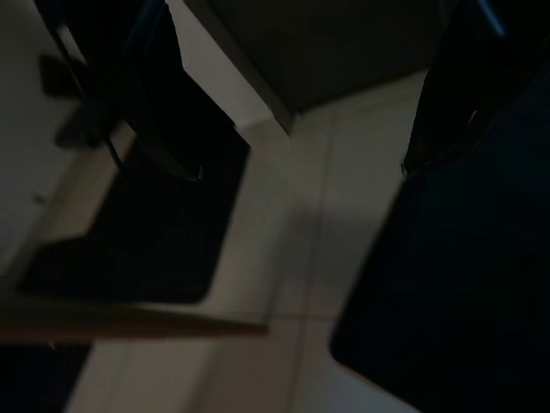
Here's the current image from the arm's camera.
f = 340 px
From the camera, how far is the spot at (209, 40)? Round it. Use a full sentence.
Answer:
The spot at (209, 40) lies at roughly 0.90 m from the camera.
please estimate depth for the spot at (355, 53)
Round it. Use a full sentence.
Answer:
The spot at (355, 53) lies at roughly 0.86 m from the camera.
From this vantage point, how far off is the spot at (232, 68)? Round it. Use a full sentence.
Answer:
The camera is separated from the spot at (232, 68) by 0.96 m.
